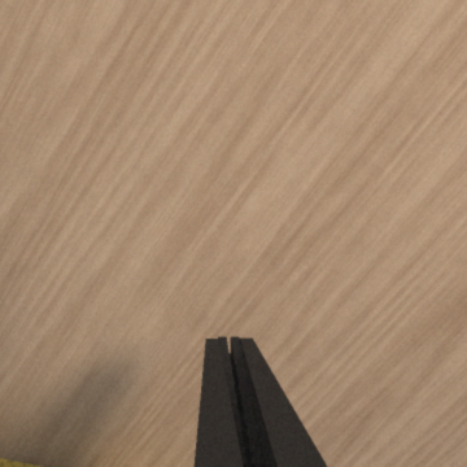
Distance from the claw tips to pixel (17, 270) is estimated at 0.074 m.
In the wrist camera view, aligning the jaws with pixel (269, 187) takes a move of 0.014 m right and 0.017 m up.
For the fingertips to be even with pixel (269, 187), the arm must advance 0.046 m.
